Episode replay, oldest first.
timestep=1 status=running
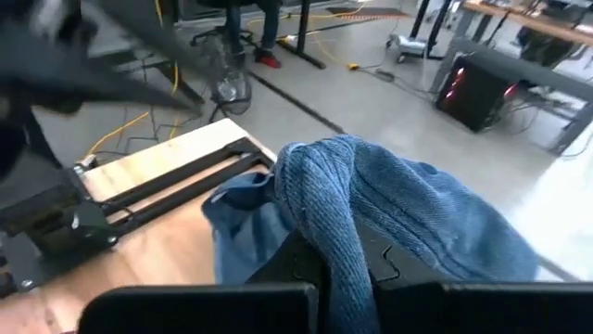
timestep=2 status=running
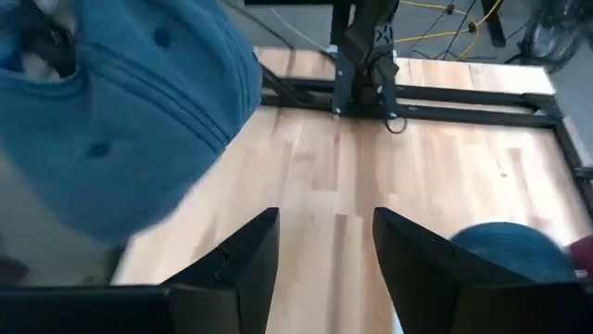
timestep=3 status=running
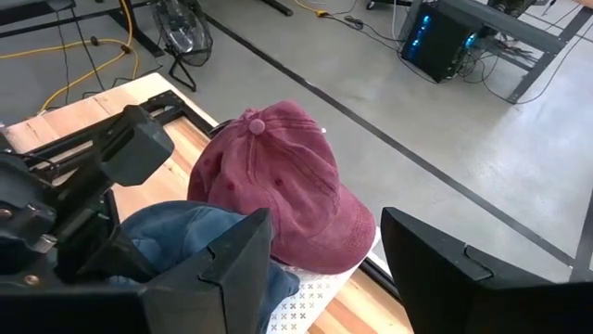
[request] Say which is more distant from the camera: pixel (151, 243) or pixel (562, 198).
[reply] pixel (562, 198)
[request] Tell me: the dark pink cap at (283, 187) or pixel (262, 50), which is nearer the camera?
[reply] the dark pink cap at (283, 187)
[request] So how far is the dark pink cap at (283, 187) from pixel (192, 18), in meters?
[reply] ~2.04 m
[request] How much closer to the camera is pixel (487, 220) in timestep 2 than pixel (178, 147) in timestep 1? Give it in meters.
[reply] 0.18 m
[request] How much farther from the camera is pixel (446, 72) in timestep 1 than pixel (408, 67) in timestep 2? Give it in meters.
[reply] 2.06 m
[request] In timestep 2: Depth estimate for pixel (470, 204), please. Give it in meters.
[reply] ~0.50 m
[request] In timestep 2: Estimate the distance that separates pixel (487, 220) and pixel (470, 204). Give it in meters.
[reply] ~0.04 m
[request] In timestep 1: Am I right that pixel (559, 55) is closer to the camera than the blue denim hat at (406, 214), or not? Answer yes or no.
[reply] no
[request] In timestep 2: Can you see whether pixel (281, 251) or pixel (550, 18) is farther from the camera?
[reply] pixel (550, 18)
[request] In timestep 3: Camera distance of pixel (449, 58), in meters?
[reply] ~2.40 m
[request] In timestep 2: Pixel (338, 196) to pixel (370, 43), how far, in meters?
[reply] ~0.26 m
